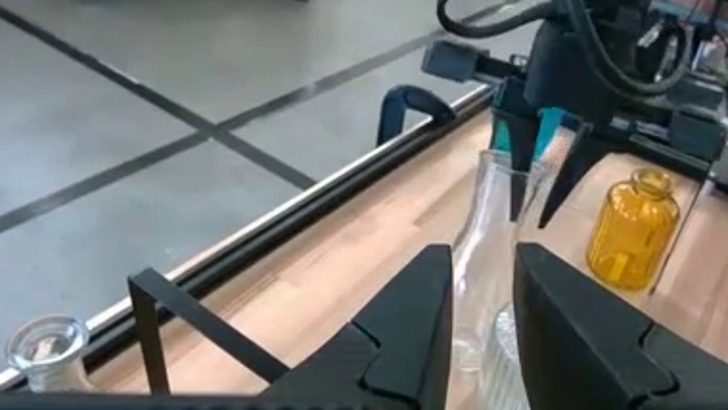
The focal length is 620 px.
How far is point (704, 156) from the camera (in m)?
0.354
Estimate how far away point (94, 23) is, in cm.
303.4
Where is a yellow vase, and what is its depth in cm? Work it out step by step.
Pixel: (640, 215)
Opposite edges: (600, 215), (670, 240)
Size in the image = sqrt((670 - 600)^2 + (240 - 215)^2) = 74 px
Physical size ≈ 6.1 cm
Depth = focal length * physical size / size in the image = 620 * 6.1 / 74 = 51.1 cm
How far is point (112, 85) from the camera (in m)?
2.555
